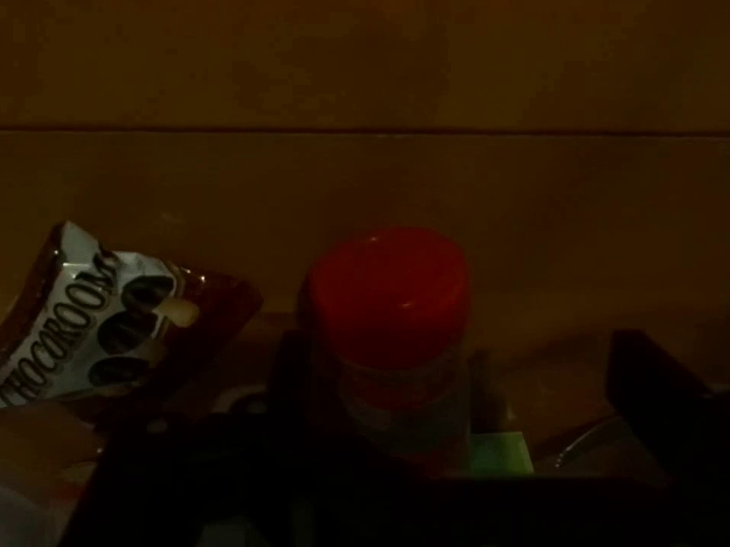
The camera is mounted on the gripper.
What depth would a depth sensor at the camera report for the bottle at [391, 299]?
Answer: 6.5 in
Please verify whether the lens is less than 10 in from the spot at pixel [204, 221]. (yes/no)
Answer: yes
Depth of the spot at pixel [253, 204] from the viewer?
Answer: 7.7 in
